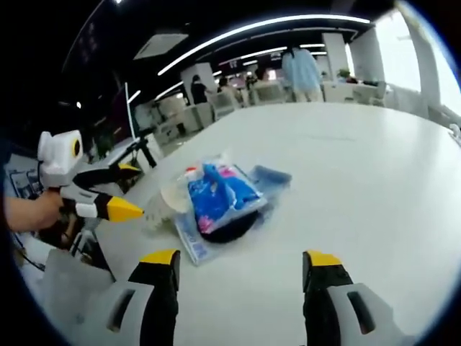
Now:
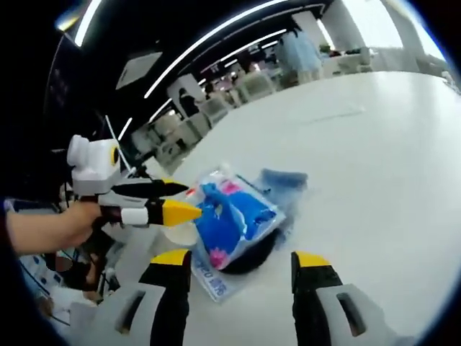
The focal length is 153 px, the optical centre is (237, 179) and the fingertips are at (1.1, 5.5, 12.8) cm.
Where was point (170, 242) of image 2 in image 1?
[166, 205]
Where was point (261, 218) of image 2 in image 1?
[248, 199]
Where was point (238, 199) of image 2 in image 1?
[231, 181]
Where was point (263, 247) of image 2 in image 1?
[244, 223]
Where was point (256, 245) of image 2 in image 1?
[240, 219]
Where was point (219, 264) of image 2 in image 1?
[205, 229]
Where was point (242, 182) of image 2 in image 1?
[237, 171]
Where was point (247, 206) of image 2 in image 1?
[238, 188]
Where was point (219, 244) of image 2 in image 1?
[208, 213]
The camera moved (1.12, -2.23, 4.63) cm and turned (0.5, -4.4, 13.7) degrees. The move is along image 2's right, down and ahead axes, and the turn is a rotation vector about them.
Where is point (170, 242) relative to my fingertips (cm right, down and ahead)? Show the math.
In image 1: (166, 205)
Lens distortion: too large to triangulate
Depth ≈ 19.5 cm
Right of the camera ≈ -9.9 cm
Down from the camera ≈ 9.3 cm
Offset = (right, down, depth) - fingertips = (-9.9, 9.3, 19.5) - (1.1, 5.5, 12.8) = (-11.0, 3.8, 6.7) cm
Between the fingers? no
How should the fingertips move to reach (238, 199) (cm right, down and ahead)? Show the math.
In image 1: (231, 181)
Lens distortion: small
Corrected for the turn = (231, 181) rotated by (-0.5, 4.4, -13.7) degrees = (243, 182)
Shift in y = 182 - 199 = -17 px
Pixels from centre = 182 - 179 = 3 px
Depth = (focal length × move down - pixels from centre × move ahead) / shift = (153 × (-2.23) - 3 × 4.63) / (-17) = (-341.19 - 13.89) / (-17) = -355.08 / (-17) = 20.9 cm
Right of the camera = (x - centre x) × depth / focal length = (238 - 237) × 20.9 / 153 = 0.1 cm
Down from the camera = (y - centre y) × depth / focal length = (199 - 179) × 20.9 / 153 = 2.7 cm
Offset = (right, down, depth) - fingertips = (0.1, 2.7, 20.9) - (1.1, 5.5, 12.8) = (-1.0, -2.8, 8.1) cm
Between the fingers? no
